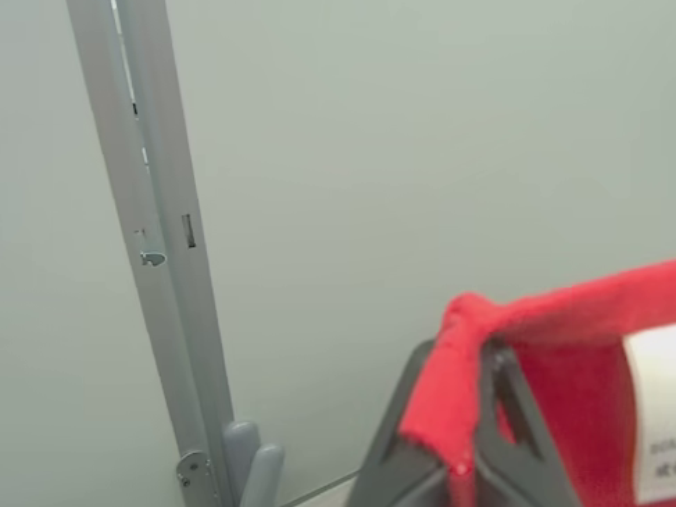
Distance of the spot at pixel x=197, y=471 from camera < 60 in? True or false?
True

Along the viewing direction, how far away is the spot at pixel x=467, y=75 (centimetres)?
Approximately 78.2 cm.

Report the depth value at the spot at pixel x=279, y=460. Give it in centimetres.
Roughly 83.6 cm.

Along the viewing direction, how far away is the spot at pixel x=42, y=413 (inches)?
It's about 26.5 in away.

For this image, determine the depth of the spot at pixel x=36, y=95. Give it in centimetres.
Its depth is about 57.6 cm.

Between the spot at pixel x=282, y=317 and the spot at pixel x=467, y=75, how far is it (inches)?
Straight line: 13.6 in.

